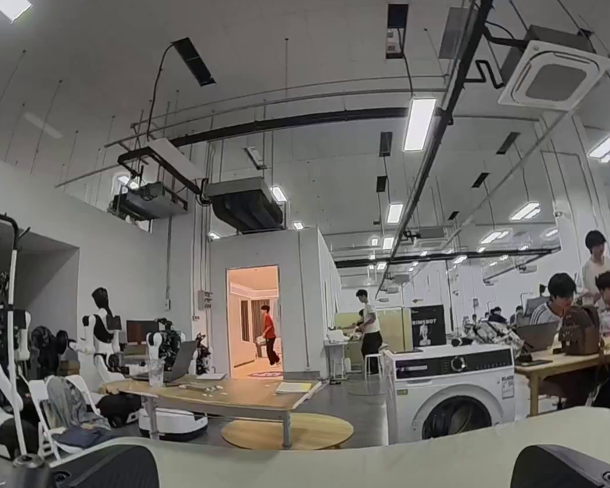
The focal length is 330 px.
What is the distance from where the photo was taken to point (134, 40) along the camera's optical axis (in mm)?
4059

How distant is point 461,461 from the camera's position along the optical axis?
2.407 ft

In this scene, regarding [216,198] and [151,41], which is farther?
[216,198]

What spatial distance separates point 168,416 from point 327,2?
5254mm

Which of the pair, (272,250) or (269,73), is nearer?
(269,73)

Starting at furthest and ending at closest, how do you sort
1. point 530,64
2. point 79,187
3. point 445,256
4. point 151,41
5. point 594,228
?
point 445,256 > point 79,187 > point 594,228 > point 151,41 > point 530,64

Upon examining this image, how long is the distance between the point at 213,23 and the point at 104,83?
7.447 ft

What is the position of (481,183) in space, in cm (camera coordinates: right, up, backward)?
(511.8, 192.6, -876.5)

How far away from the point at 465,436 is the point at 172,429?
8.178 feet

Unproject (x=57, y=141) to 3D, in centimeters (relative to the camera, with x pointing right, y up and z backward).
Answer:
(-530.4, 235.5, -569.9)

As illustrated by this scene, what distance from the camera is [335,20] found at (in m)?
4.186

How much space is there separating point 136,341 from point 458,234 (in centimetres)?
813.0

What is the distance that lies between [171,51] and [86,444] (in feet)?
17.300

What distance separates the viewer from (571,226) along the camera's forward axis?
523.5 centimetres

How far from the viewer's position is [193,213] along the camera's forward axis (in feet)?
20.982

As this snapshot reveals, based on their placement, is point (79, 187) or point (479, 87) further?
point (79, 187)

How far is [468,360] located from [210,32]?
5.184 m

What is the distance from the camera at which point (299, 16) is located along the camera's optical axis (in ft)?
13.434

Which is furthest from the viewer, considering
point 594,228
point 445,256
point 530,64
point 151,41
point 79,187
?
point 445,256

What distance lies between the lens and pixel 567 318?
4.362 feet

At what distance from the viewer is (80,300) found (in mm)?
4076

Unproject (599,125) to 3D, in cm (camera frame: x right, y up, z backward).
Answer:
(675.6, 310.5, -541.7)

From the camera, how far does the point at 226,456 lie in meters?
0.943
